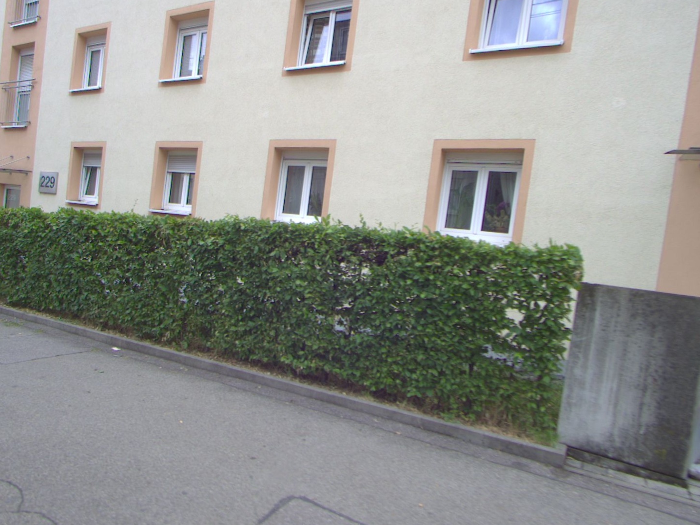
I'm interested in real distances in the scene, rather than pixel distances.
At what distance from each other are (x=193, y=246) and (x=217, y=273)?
2.04 feet

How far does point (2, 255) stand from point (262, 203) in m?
4.39

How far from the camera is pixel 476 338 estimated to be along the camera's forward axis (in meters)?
4.11

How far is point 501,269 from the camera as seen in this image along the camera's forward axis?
13.5 feet

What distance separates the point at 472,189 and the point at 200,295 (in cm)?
428

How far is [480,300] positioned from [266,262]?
225 centimetres

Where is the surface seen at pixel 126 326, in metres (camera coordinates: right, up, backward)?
(-3.03, -0.83, -6.31)

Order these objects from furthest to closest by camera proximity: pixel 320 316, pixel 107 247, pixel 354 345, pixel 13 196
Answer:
pixel 13 196, pixel 107 247, pixel 320 316, pixel 354 345

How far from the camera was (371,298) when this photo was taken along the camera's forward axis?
15.2 ft

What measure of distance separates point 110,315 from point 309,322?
325 centimetres

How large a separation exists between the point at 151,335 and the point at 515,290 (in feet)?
14.3

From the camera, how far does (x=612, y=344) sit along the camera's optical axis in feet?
12.3

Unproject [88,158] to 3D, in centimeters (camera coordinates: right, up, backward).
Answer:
(-634, 244, -1135)

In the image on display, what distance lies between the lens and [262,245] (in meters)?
5.06

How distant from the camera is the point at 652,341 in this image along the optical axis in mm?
3621

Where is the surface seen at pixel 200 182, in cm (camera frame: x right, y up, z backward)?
(-293, 150, -925)

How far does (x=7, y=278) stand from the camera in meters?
7.75

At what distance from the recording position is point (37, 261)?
279 inches

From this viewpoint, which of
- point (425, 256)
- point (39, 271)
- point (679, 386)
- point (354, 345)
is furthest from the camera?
point (39, 271)

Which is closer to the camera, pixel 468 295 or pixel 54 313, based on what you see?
pixel 468 295

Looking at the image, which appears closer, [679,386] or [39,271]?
[679,386]

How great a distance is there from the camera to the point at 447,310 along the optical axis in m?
4.18

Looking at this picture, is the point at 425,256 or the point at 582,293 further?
the point at 425,256
